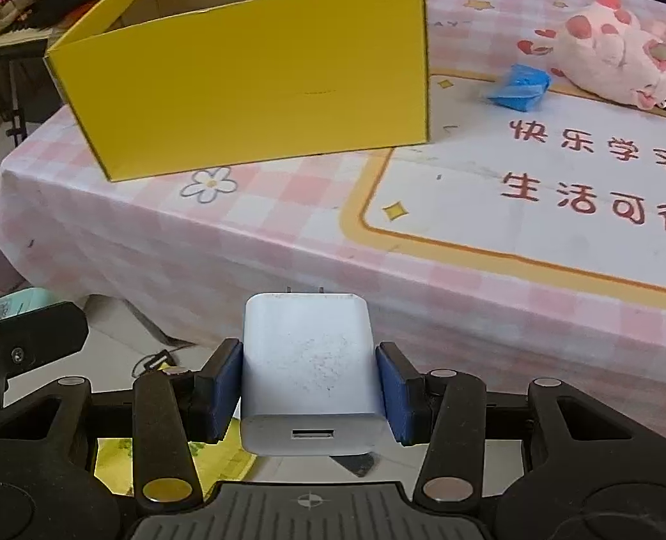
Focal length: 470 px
Input: please estimate depth for the white mat at pixel (611, 196)
Output: 0.271 m
Input: What's the distance to the white charger at pixel (310, 375) from the camera position?
Output: 0.126 m
Input: Which is the more distant of the spot at pixel (451, 15) and the spot at pixel (556, 106)?
Output: the spot at pixel (451, 15)
Input: Depth check: is the spot at pixel (240, 259) in front of the spot at pixel (165, 299) from the camera's point of view? True or false?
Output: true
Input: which one closer to camera, the spot at pixel (189, 7) or the spot at pixel (611, 0)?
Output: the spot at pixel (611, 0)
Input: please estimate depth for the spot at pixel (454, 398)
Output: 0.089 m
